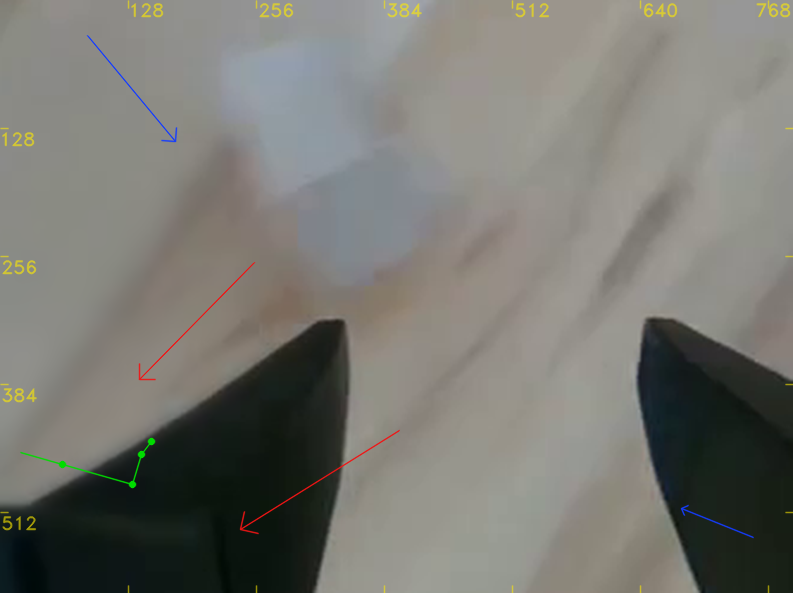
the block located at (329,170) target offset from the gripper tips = 0.032 m left, 0.004 m up and 0.079 m forward
